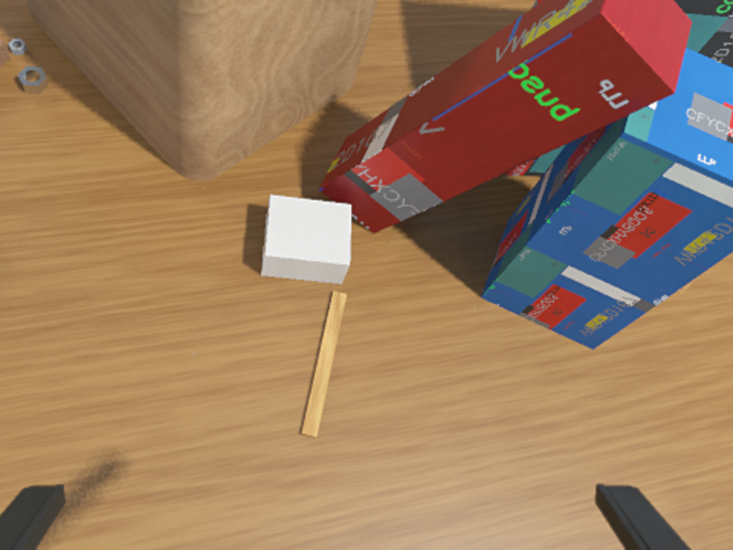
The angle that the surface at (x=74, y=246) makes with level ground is 0°.
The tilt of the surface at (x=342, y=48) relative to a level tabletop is 90°.
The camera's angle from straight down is 29°.
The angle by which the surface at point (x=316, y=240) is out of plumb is 90°.
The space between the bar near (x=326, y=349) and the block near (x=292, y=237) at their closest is 0.007 meters.
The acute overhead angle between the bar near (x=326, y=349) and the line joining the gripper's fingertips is 78°.
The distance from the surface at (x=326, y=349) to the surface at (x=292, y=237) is 0.070 meters.
